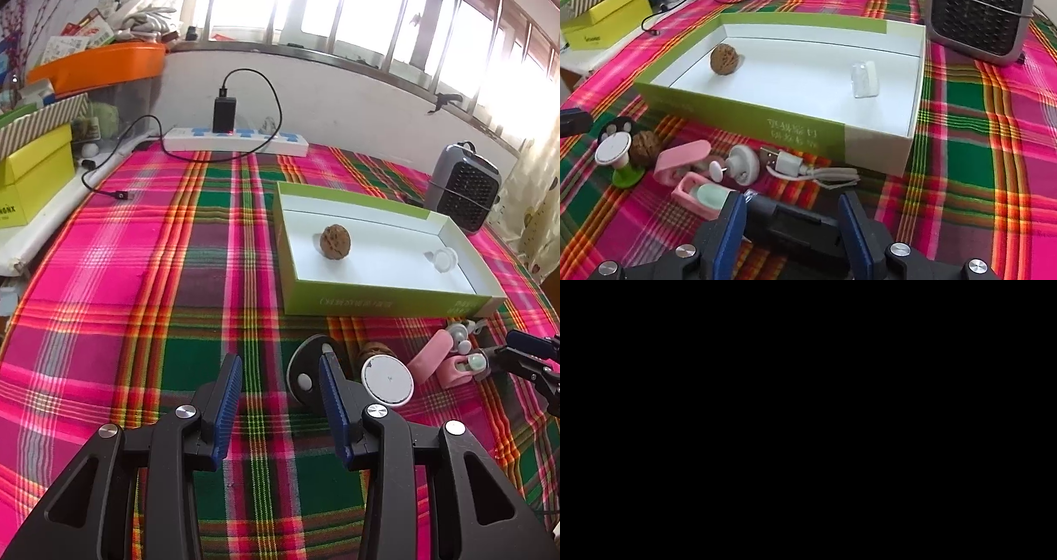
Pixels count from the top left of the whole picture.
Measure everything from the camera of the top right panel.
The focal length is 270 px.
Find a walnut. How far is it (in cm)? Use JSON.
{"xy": [726, 59], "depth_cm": 25.0}
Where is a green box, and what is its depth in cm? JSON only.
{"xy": [747, 124], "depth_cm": 18.2}
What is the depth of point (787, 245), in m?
0.122
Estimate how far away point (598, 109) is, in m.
0.274
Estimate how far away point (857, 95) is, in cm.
20.5
